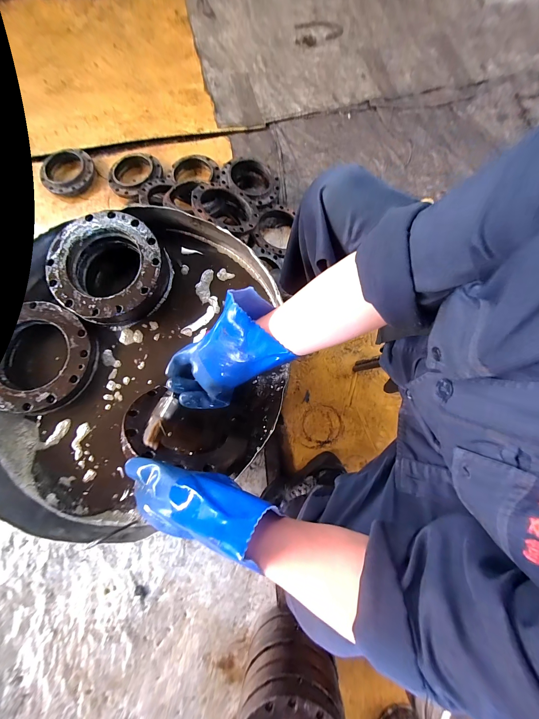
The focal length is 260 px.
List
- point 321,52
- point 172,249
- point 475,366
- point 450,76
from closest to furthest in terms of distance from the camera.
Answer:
point 475,366, point 172,249, point 450,76, point 321,52

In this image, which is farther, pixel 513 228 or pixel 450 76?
pixel 450 76

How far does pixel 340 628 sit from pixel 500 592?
0.470 feet

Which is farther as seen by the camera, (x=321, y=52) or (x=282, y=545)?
(x=321, y=52)

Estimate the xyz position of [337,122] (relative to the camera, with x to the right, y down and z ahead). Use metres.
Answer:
(0.266, -0.921, 1.021)

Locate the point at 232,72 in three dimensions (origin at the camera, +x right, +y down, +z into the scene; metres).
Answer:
(-0.161, -1.229, 1.126)

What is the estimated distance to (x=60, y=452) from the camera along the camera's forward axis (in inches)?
18.30

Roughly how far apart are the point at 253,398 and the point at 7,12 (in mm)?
2398

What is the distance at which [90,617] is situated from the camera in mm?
677

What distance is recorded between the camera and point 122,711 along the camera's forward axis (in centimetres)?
62.9

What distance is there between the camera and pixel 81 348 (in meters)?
0.481

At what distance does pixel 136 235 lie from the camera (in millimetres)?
481

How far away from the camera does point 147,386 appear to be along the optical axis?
484mm

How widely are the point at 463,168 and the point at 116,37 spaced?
1.669 m

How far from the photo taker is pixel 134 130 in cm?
106.0

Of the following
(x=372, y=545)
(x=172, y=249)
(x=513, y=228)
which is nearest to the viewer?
(x=513, y=228)

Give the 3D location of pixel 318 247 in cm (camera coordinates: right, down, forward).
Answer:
(7.8, -17.8, 41.7)

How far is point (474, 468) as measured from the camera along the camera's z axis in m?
0.241

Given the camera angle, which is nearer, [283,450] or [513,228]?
[513,228]

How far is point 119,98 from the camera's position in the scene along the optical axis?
3.734 ft

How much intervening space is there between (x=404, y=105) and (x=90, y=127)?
1.264 meters

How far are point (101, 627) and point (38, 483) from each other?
20.45 inches

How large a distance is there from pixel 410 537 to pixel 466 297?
0.241m
